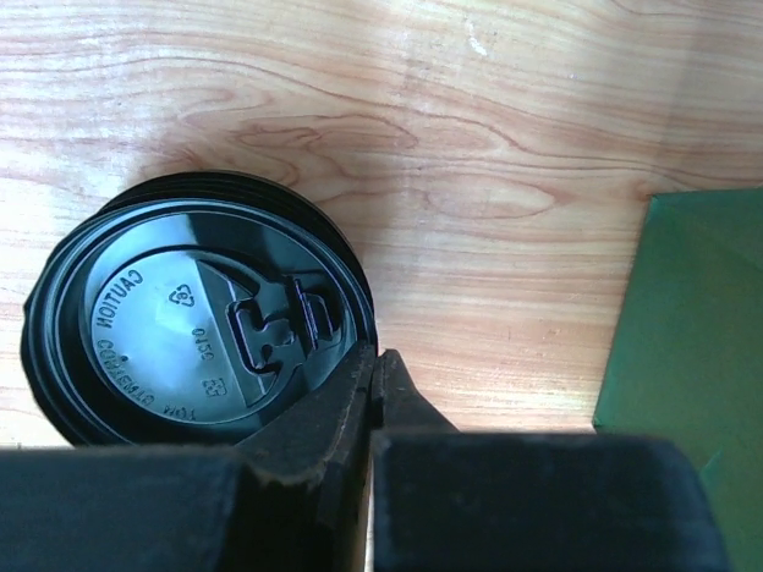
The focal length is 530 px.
The remaining forward travel before the fingers are even with the black lid is 0.8 centimeters.
Taken left-right from the claw, the black lid is located 4.7 centimeters left.
